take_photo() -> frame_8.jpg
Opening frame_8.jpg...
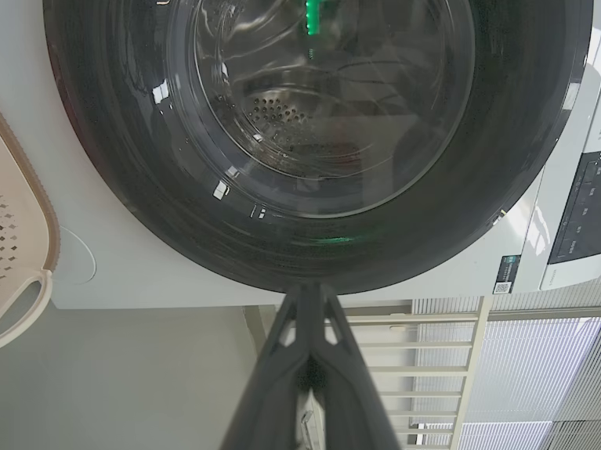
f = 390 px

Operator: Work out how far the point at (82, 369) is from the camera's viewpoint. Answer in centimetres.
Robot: 66.1 cm.
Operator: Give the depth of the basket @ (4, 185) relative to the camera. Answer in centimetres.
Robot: 41.8 cm.
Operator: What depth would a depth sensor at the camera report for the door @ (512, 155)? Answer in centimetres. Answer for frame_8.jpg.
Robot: 36.0 cm.
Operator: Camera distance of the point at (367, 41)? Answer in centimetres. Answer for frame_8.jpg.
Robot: 38.8 cm.
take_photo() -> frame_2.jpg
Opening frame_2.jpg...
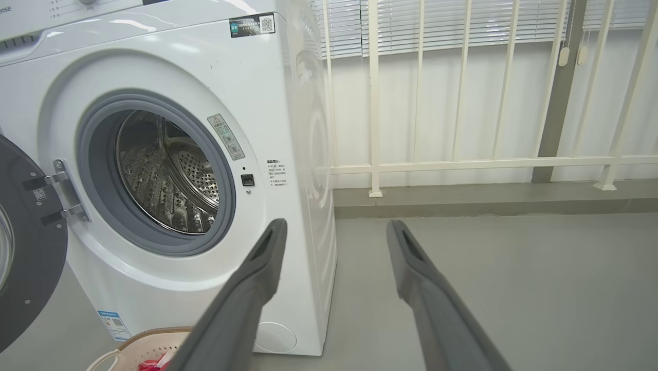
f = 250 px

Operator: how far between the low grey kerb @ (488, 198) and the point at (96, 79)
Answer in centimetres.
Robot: 144.9 cm.
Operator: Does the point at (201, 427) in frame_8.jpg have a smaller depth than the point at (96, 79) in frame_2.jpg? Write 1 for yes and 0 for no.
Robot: 0
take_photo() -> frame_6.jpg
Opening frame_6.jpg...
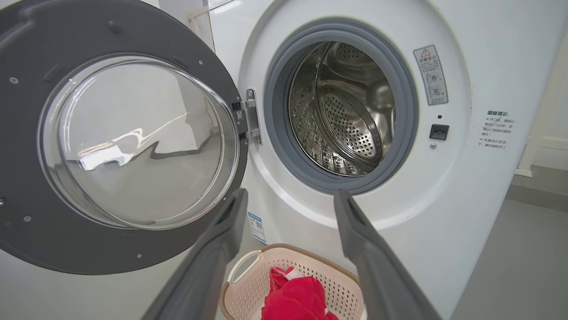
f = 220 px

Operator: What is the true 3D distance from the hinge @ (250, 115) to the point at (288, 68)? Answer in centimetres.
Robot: 14.8 cm.
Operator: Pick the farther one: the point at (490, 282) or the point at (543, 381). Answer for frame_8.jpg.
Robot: The point at (543, 381).
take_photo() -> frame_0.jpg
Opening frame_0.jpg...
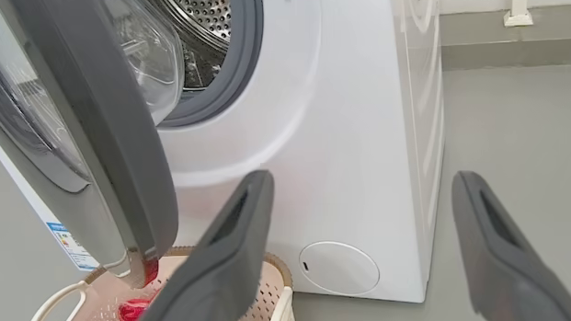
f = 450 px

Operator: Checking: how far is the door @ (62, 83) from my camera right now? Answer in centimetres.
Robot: 21.3 cm.
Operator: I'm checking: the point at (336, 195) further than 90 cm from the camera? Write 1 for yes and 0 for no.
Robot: 0
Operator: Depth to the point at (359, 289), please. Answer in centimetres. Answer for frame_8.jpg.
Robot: 44.9 cm.
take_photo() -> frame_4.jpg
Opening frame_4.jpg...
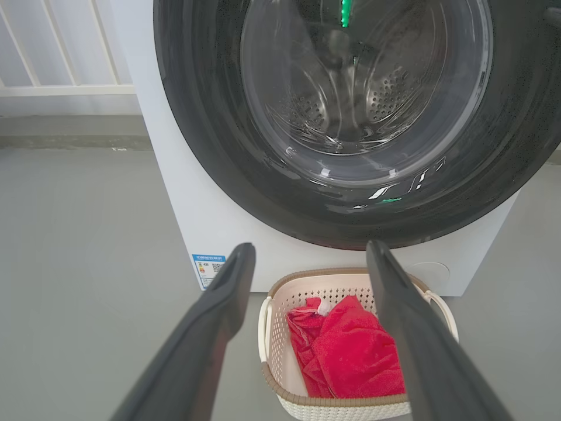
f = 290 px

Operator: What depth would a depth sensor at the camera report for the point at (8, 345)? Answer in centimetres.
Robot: 59.7 cm.
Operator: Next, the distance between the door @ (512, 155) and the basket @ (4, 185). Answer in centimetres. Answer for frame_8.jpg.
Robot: 53.0 cm.
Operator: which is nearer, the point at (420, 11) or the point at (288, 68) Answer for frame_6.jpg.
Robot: The point at (420, 11).
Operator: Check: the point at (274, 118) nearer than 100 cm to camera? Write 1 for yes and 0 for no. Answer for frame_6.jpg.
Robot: 1
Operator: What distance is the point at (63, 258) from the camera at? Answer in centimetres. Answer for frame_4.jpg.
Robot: 78.9 cm.
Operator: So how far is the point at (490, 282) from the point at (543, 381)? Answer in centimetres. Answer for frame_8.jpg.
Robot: 155.6 cm.
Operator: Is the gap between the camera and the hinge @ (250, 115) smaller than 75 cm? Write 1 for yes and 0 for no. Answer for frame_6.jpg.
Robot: 1
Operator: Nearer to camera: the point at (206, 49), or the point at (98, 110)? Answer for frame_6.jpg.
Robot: The point at (98, 110).
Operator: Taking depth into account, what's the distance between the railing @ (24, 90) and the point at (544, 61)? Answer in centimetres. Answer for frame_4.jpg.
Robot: 163.5 cm.
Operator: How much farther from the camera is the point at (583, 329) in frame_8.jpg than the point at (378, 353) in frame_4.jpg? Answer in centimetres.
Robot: 103.6 cm.
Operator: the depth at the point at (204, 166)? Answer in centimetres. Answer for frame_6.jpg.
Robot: 48.6 cm.
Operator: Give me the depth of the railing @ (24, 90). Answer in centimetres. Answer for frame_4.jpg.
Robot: 119.1 cm.
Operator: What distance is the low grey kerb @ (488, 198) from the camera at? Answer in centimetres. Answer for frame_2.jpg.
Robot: 121.3 cm.
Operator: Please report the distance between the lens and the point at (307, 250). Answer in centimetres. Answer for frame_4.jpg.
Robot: 53.7 cm.
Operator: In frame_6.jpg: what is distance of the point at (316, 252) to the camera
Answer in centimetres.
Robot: 55.4 cm.
